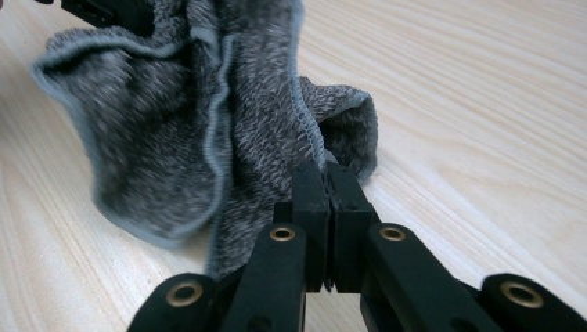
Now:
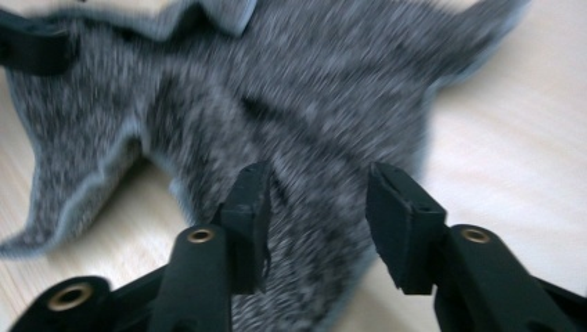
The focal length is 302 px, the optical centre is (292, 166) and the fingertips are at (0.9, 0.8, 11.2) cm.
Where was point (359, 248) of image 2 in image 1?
[359, 184]
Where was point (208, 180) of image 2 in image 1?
[238, 134]
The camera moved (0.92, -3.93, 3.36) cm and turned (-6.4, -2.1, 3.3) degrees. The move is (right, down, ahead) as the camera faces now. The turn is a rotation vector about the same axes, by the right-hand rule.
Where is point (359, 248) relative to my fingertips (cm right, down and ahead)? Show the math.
In image 1: (359, 184)
Lens distortion: small
Without the rotation = (359, 184) rotated by (6.4, 2.1, -3.3) degrees = (371, 146)
Shift in y = 146 - 248 = -102 px
Pixels from centre = 146 - 166 = -20 px
Depth = (focal length * move down - pixels from centre * move ahead) / shift = (302 * (-3.93) - (-20) * 3.36) / (-102) = (-1186.86 - (-67.2)) / (-102) = -1119.66 / (-102) = 11.0 cm
Right of the camera = (x - centre x) * depth / focal length = (359 - 292) * 11.0 / 302 = 2.4 cm
Down from the camera = (y - centre y) * depth / focal length = (248 - 166) * 11.0 / 302 = 3.0 cm
From the fingertips = (right, down, depth) - fingertips = (2.4, 3.0, 11.0) - (0.9, 0.8, 11.2) = (1.5, 2.2, -0.2) cm
Is that point where the fingertips would close? no
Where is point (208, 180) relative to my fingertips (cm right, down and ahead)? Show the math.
In image 1: (238, 134)
Lens distortion: small
Without the rotation = (238, 134) rotated by (6.4, 2.1, -3.3) degrees = (246, 103)
Shift in y = 103 - 180 = -77 px
Pixels from centre = 103 - 166 = -63 px
Depth = (focal length * move down - pixels from centre * move ahead) / shift = (302 * (-3.93) - (-63) * 3.36) / (-77) = (-1186.86 - (-211.68)) / (-77) = -975.18 / (-77) = 12.7 cm
Right of the camera = (x - centre x) * depth / focal length = (208 - 292) * 12.7 / 302 = -3.5 cm
Down from the camera = (y - centre y) * depth / focal length = (180 - 166) * 12.7 / 302 = 0.6 cm
From the fingertips = (right, down, depth) - fingertips = (-3.5, 0.6, 12.7) - (0.9, 0.8, 11.2) = (-4.4, -0.2, 1.5) cm
Is that point where the fingertips would close? maybe
